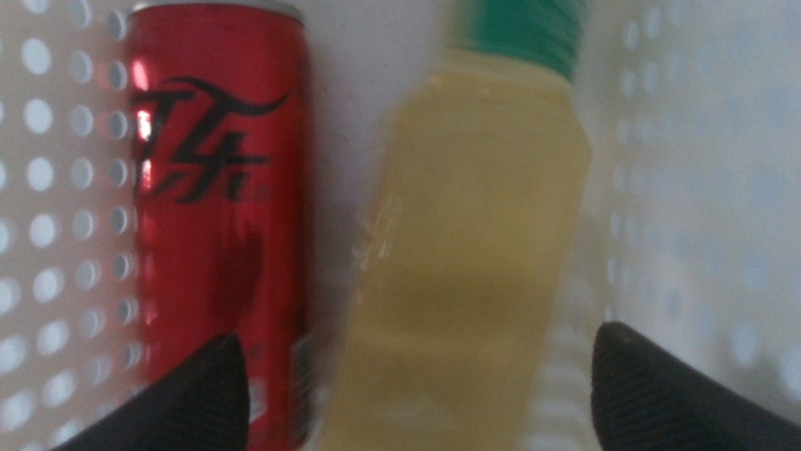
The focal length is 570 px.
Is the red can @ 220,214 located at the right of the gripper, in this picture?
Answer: Nope
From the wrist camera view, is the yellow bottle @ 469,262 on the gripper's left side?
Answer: Nope
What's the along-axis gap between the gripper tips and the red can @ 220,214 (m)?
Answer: 0.058
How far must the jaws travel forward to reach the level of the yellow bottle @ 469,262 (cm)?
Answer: 5.5
